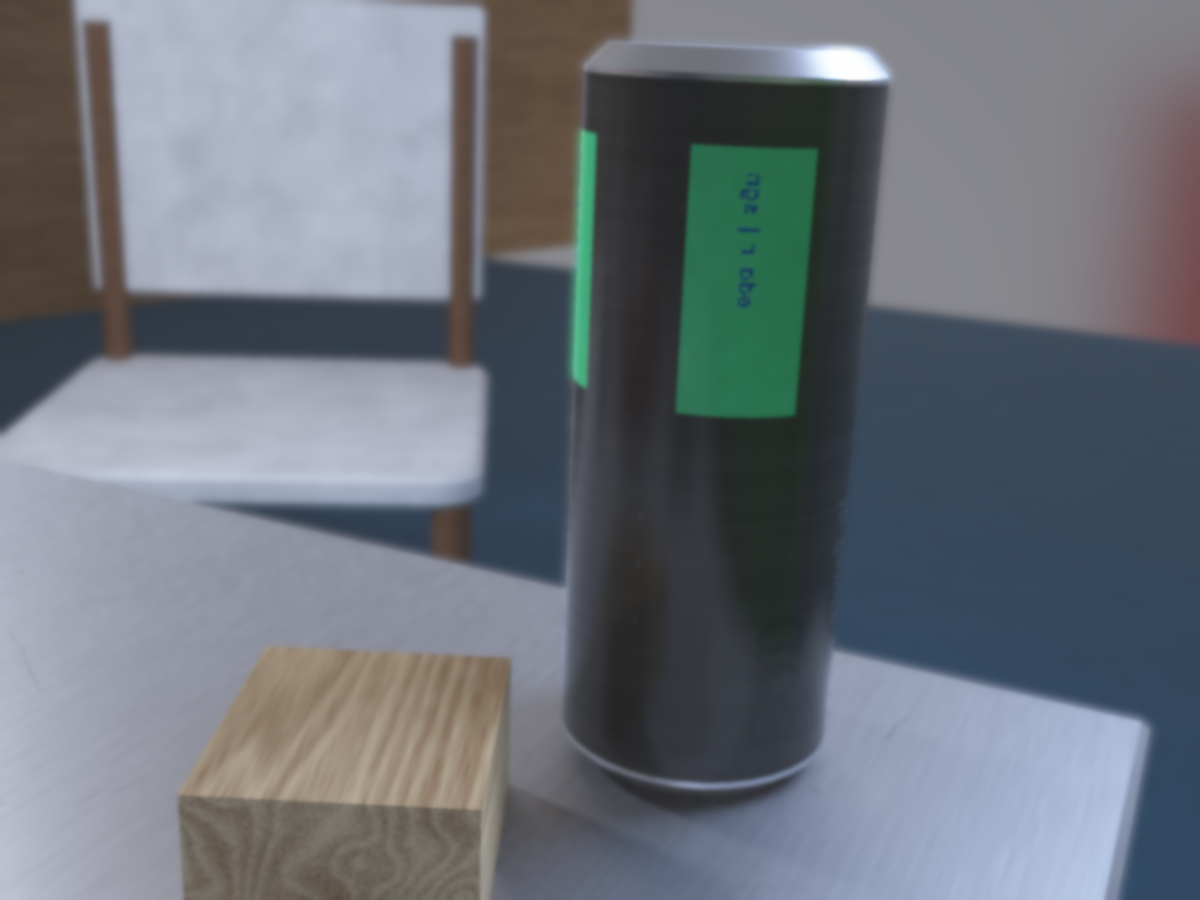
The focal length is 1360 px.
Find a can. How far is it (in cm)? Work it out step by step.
Position in the image: (714, 402)
Opposite edges: (704, 795), (738, 45)
Apparent size = sqrt((738 - 704)^2 + (795 - 45)^2) = 751 px
Actual size: about 13.2 cm
Depth = focal length * actual size / apparent size = 1360 * 13.2 / 751 = 23.9 cm
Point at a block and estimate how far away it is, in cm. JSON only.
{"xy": [352, 780], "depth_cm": 20.6}
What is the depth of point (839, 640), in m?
1.969
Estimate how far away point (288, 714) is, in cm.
22.4
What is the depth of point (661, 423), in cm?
23.0
